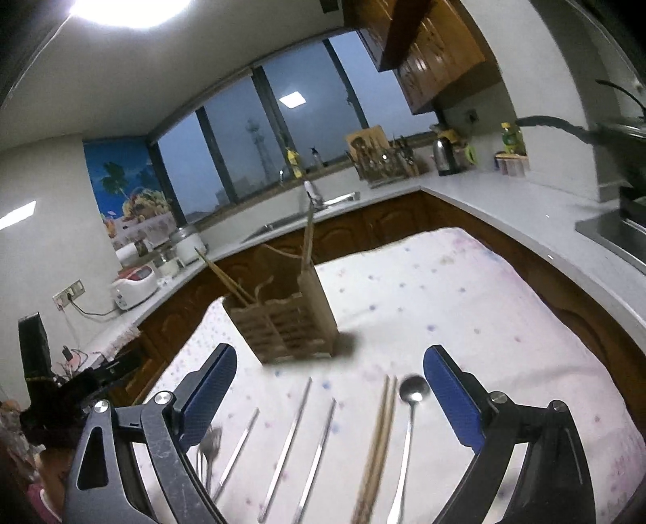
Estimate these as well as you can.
When the surface at (385, 458) and the metal chopsticks at (290, 439) are compared by camera distance, the farther is the metal chopsticks at (290, 439).
The metal spoon at (412, 401) has a depth from the camera of 0.8 ft.
Along the camera's viewing axis, the surface at (392, 311) is 1.3 ft out.
In camera coordinates, the surface at (178, 276) has a depth of 4.6 ft.
The surface at (310, 169) has a depth from the camera of 6.0 ft.
The depth at the surface at (182, 234) is 5.3 ft.
Looking through the camera, the surface at (288, 101) is about 5.4 ft away.
